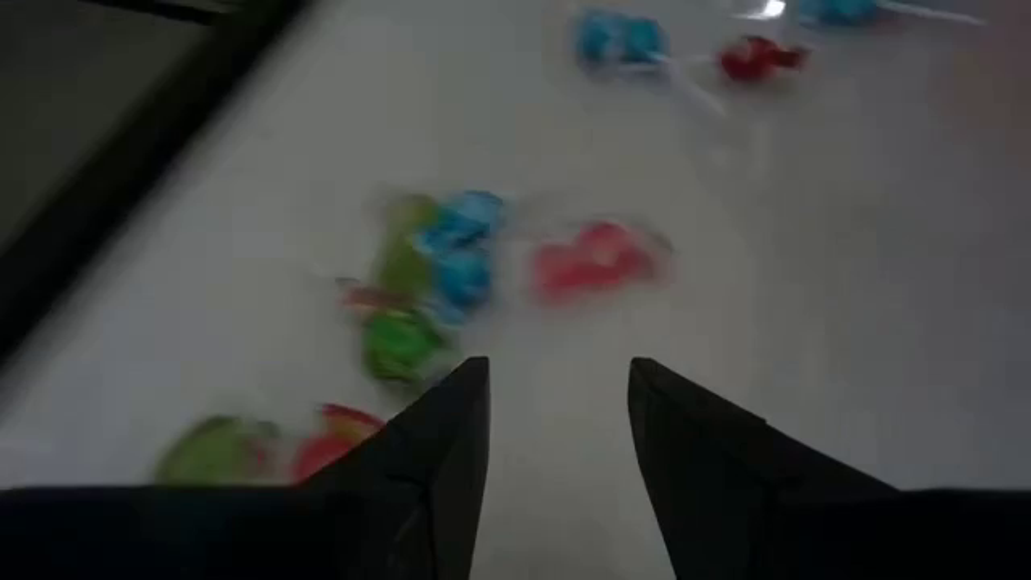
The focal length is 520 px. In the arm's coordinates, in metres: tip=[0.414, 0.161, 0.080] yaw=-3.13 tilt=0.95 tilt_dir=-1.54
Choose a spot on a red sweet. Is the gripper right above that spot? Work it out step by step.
Red sweet: at (595, 263)
Where the gripper would land: (558, 478)
Offset right in the image ≈ 0.017 m
Offset up in the image ≈ 0.078 m
Image right, in the arm's axes = (cos(yaw), sin(yaw)) = (cos(-3.13), sin(-3.13)) = (-1.000, -0.012)
Image up, in the arm's axes = (-sin(yaw), cos(yaw)) = (0.012, -1.000)
Move = offset right × image right + offset up × image up = 0.017 × (-1.000, -0.012) + 0.078 × (0.012, -1.000) = (-0.016, -0.078) m
New position = tip + move = (0.414, 0.161) + (-0.016, -0.078) = (0.398, 0.083) m
Distance to move = √((-0.016)² + (-0.078)²) = 0.080 m
Lined up (within 0.02 m)? 0.080 ≥ 0.02, so no
